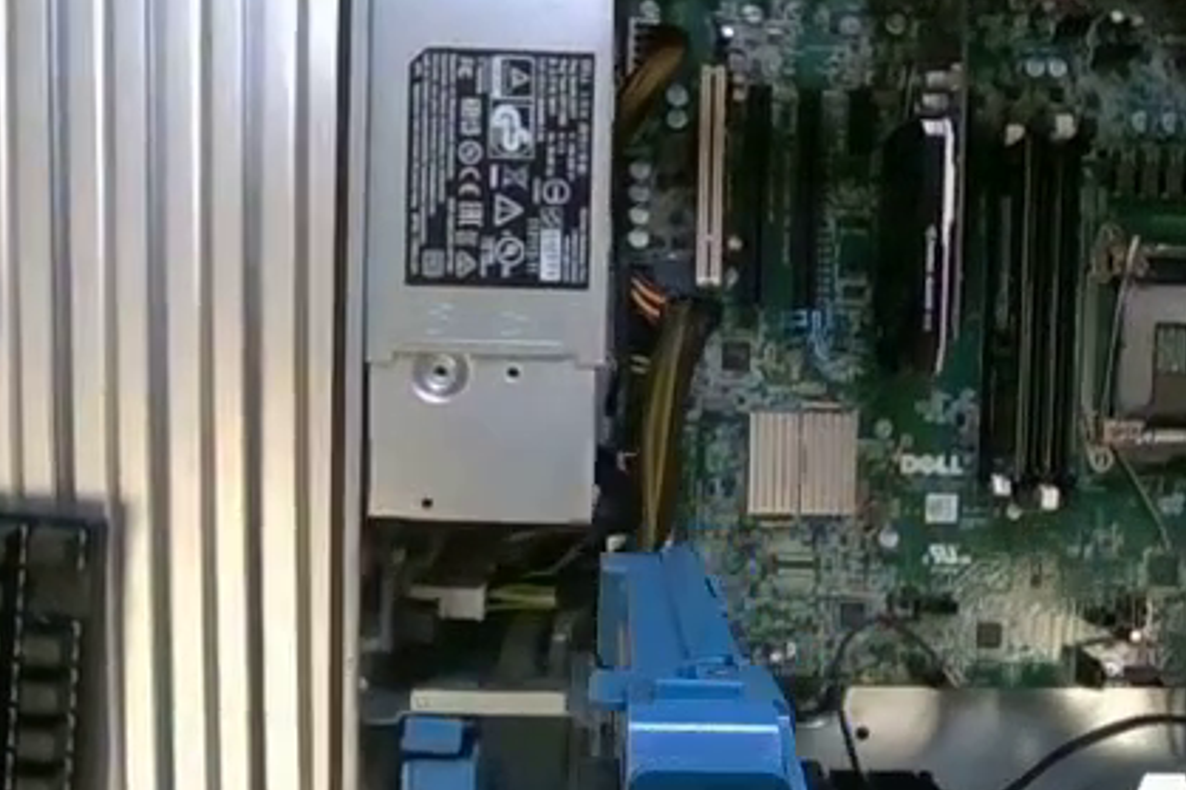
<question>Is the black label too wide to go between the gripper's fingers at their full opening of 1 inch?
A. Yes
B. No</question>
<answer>A.</answer>
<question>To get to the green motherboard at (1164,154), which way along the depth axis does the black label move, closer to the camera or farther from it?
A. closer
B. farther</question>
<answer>B.</answer>
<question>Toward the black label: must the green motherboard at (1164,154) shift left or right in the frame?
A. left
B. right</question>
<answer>A.</answer>
